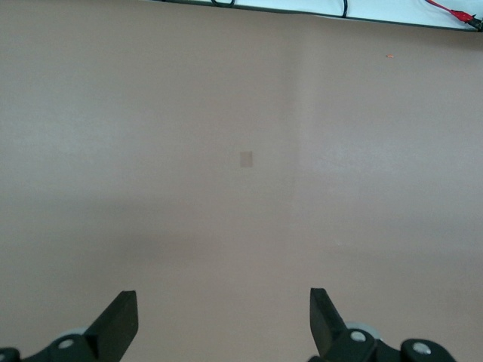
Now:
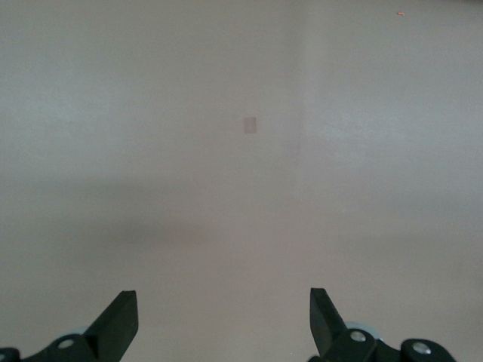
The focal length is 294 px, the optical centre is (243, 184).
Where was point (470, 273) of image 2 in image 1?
[468, 309]
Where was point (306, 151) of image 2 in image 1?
[301, 185]
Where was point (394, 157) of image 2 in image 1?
[387, 191]
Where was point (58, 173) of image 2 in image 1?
[56, 204]
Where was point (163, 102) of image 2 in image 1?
[162, 136]
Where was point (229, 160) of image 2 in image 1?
[226, 193]
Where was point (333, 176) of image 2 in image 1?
[328, 210]
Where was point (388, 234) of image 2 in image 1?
[383, 268]
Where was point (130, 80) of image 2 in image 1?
[131, 114]
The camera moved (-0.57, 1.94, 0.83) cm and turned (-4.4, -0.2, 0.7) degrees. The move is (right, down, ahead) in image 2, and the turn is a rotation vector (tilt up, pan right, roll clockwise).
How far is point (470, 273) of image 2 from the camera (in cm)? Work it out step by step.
Same point in image 1: (468, 309)
Lens distortion: small
Corrected for the turn = (468, 309) rotated by (4.4, 0.2, -0.7) degrees = (465, 281)
Parallax in y = 281 - 273 = 8 px, too small to triangulate
Depth by eye ≈ 58.9 cm
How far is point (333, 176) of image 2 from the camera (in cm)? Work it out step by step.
Same point in image 1: (328, 210)
Lens distortion: small
Corrected for the turn = (328, 210) rotated by (4.4, 0.2, -0.7) degrees = (329, 186)
Parallax in y = 186 - 176 = 10 px
Pixels from centre = 186 - 184 = 2 px
Depth = (focal length * move down - pixels from centre * move ahead) / parallax = (294 * 1.94 - 2 * 0.83) / 10 = (570.36 - 1.66) / 10 = 568.7 / 10 = 56.9 cm
